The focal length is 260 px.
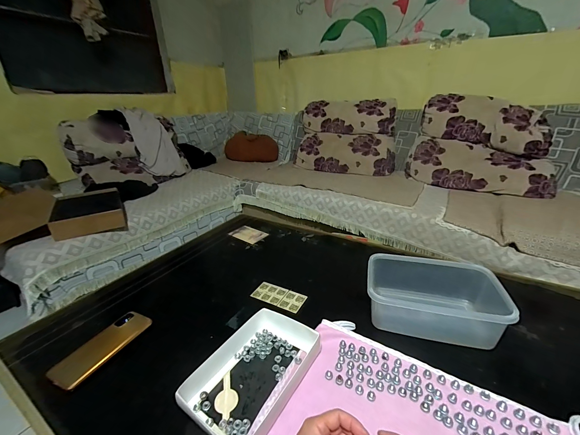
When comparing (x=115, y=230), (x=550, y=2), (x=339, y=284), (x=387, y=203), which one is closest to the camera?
(x=339, y=284)

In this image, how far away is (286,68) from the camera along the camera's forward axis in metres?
2.048

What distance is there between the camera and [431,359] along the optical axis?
454mm

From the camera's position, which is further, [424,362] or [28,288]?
[28,288]

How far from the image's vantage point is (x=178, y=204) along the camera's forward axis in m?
1.292

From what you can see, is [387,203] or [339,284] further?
[387,203]

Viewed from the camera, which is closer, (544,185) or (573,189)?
(544,185)

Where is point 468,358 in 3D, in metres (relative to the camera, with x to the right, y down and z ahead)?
(0.310, 0.246, 0.452)

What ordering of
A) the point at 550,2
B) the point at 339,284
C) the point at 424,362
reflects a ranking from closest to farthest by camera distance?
1. the point at 424,362
2. the point at 339,284
3. the point at 550,2

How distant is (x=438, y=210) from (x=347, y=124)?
85.0 cm

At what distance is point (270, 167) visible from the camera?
6.227ft

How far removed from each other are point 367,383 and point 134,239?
105.4 centimetres

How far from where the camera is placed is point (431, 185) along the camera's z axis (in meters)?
1.482

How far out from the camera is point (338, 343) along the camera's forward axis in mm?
481

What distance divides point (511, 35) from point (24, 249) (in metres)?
2.555

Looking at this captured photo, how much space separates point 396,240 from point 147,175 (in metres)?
1.283

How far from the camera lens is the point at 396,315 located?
527 mm

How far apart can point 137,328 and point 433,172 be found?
1.544 meters

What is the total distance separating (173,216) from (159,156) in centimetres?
38.1

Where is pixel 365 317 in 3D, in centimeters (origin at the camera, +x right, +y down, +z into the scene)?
(16.1, 21.0, 55.0)

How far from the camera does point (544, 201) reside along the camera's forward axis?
120.6cm

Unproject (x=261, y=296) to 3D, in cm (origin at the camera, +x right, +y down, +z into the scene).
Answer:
(-6.7, 18.8, 61.7)

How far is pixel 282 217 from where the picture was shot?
1566 mm
